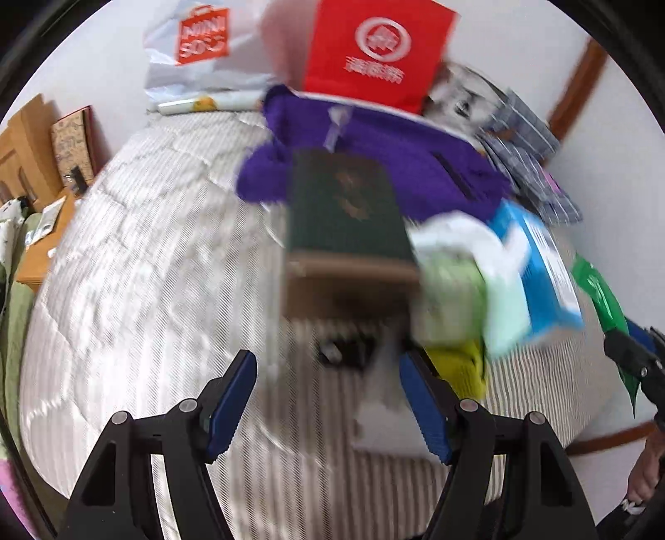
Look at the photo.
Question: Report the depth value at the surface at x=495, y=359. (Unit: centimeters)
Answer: 20 centimeters.

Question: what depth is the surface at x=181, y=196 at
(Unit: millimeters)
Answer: It's 214 millimeters away.

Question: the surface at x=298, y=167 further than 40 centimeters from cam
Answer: nope

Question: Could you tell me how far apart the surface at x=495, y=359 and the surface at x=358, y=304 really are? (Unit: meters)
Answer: 0.16 meters or so.

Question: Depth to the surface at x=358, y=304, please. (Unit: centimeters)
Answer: Looks like 16 centimeters.

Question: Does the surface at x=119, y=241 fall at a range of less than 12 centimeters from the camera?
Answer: nope

